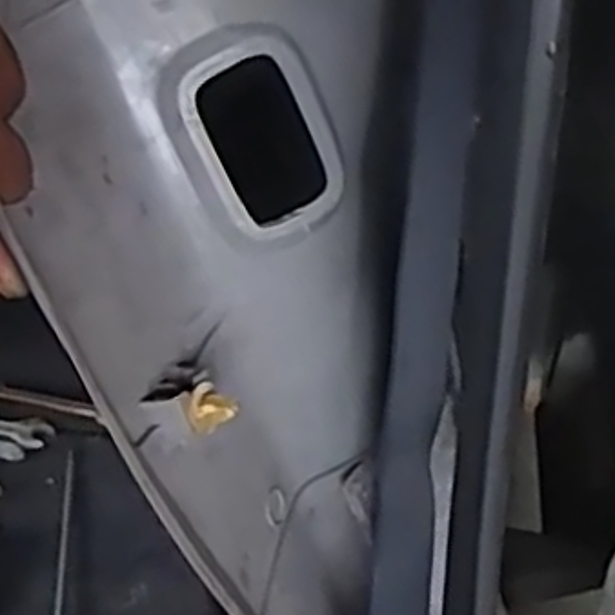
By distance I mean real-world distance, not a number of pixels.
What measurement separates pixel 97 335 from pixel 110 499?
0.426 meters

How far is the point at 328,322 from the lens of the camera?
426mm

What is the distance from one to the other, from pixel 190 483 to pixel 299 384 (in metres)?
0.072

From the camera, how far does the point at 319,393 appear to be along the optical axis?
438 millimetres

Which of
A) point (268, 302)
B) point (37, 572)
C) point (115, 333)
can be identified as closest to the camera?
point (115, 333)

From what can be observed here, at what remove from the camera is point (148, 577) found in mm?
695

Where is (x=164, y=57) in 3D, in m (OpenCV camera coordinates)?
(-0.049, -0.085, 0.373)

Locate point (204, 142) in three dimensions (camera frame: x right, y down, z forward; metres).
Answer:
(-0.036, -0.057, 0.379)

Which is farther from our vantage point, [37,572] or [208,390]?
[37,572]

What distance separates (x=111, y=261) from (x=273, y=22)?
0.334 ft

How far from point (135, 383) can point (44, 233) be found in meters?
0.059

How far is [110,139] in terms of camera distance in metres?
0.369

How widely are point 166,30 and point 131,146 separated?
41 millimetres

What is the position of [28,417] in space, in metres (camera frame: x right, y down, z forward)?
(-0.212, 0.084, 0.799)

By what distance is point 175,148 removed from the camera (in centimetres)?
38.0

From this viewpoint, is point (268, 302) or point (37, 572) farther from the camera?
point (37, 572)

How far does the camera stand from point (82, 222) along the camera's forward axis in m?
0.356

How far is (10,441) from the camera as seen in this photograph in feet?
2.525

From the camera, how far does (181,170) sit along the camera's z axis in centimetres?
38.2

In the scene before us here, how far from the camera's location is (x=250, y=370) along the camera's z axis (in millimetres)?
418

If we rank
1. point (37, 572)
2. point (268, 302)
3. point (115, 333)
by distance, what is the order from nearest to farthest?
point (115, 333) < point (268, 302) < point (37, 572)

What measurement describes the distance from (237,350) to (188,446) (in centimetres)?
4.9

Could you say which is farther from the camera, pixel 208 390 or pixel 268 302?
pixel 268 302
